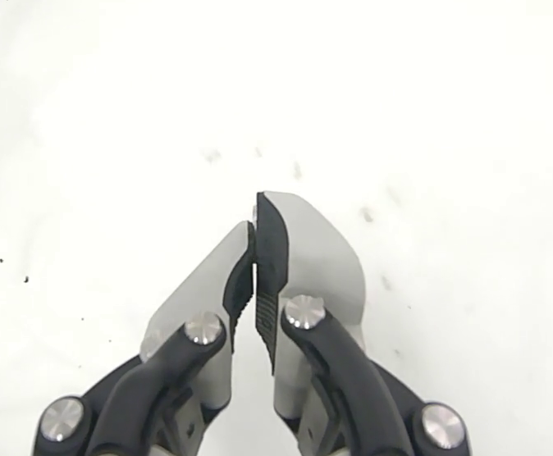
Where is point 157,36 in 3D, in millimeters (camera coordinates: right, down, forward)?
(-61, -103, 198)

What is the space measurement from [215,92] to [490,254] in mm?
136

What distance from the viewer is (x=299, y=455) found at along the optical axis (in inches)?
6.09

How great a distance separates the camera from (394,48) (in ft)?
0.554

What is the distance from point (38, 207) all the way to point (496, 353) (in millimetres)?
225

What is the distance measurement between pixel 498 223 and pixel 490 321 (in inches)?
1.42

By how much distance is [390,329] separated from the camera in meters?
0.154

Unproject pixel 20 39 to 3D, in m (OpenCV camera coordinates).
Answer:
(-0.160, -0.120, 0.223)

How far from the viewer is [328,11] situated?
178 mm

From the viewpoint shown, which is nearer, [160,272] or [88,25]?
[160,272]

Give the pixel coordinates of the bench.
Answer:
(363, 11)

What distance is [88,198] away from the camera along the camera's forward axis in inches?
7.70

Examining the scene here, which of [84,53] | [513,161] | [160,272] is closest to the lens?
[513,161]

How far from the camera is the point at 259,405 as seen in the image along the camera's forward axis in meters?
0.161

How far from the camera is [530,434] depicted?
0.461ft

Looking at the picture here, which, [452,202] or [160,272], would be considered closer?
[452,202]

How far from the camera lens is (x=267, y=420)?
0.160 metres

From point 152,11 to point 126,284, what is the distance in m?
0.147
